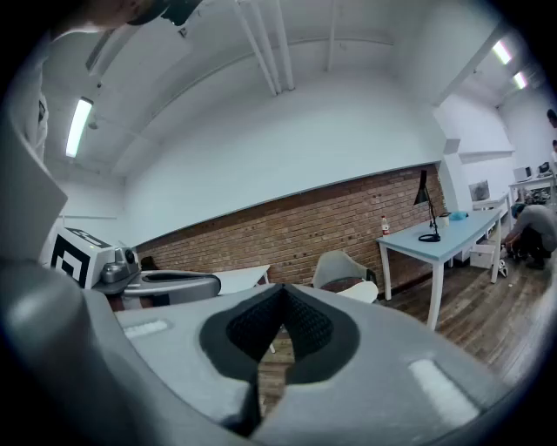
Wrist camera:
Give a pixel on a chair, and its distance along the optical axis in m. If it isn't there, say "none".
(338, 267), 1.13 m
From this vantage point, how far off is pixel (386, 224)? Reply in plain English.
About 1.11 m from the camera.
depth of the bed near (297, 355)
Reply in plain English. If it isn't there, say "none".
none
